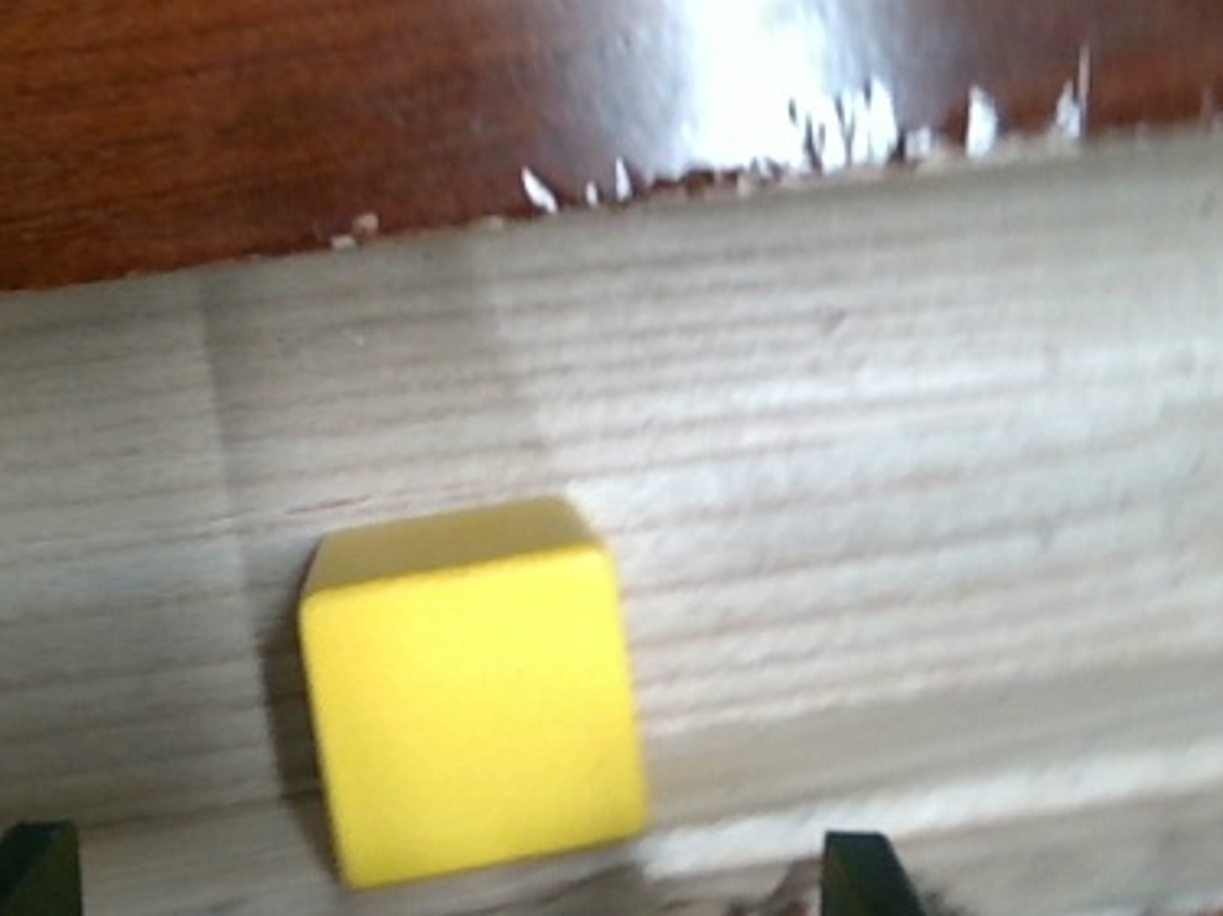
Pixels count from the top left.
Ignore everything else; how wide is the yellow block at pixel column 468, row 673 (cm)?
Approx. 5.1 centimetres.
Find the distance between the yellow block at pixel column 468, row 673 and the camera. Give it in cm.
Approx. 19.9 centimetres.
